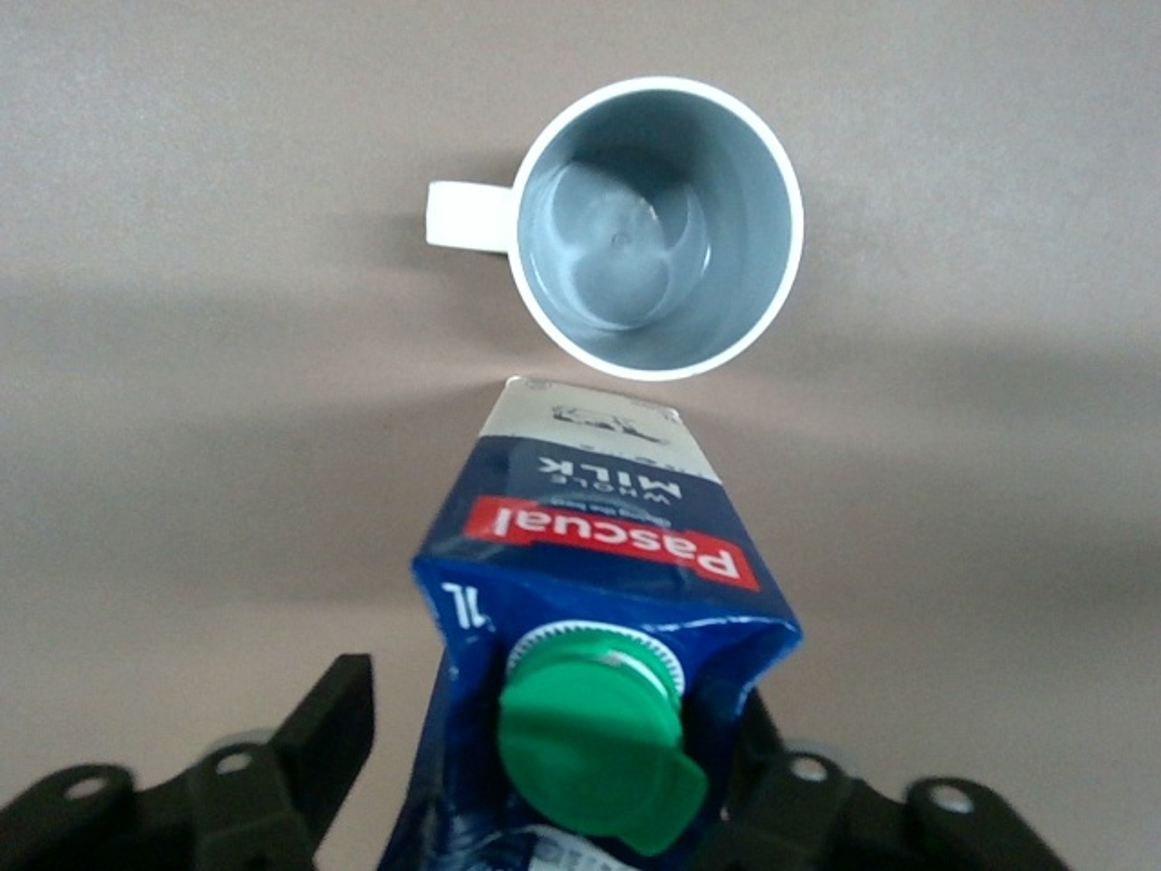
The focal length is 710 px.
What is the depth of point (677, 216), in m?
0.283
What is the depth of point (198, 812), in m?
0.099
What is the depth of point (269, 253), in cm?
28.0
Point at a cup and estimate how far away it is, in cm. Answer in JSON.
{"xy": [646, 222], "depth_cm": 28.5}
